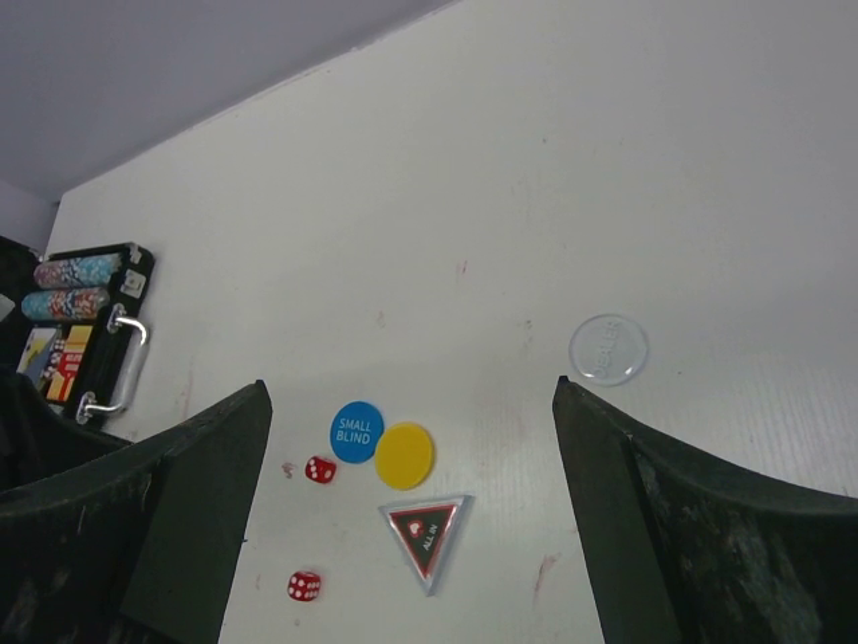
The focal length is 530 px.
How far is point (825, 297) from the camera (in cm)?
30.9
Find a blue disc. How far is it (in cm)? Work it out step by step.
Location: (358, 423)
Edges: (343, 460), (368, 402)
Apparent size = sqrt((368 - 343)**2 + (460 - 402)**2) = 63 px
Real size ~ 5.0 cm
Depth = focal length * real size / apparent size = 530 * 5.0 / 63 = 42.1 cm
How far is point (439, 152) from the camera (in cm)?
49.4
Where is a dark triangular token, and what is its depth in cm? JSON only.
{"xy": [424, 526], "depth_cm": 36.9}
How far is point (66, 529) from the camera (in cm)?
6.6
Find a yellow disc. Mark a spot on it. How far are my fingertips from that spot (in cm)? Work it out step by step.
Where the fingertips would meet: at (411, 394), depth ~ 14.9 cm
Yellow disc: at (406, 448), depth ~ 40.1 cm
Ahead = object depth - fingertip depth = 40.1 - 14.9 = 25.2 cm
Right of the fingertips ~ -1.4 cm
Down from the fingertips ~ 7.4 cm
Straight-line distance = sqrt(ahead**2 + right**2 + down**2) = sqrt(25.2**2 + (-1.4)**2 + 7.4**2) = 26.3 cm
